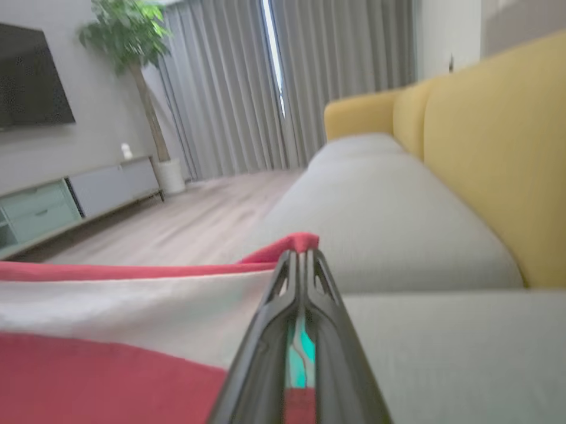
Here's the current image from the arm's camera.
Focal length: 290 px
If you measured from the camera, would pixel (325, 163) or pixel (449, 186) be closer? pixel (449, 186)
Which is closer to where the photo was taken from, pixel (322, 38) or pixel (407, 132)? pixel (407, 132)
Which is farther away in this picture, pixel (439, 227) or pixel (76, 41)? pixel (76, 41)
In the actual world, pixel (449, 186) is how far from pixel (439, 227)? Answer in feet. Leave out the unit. 1.5
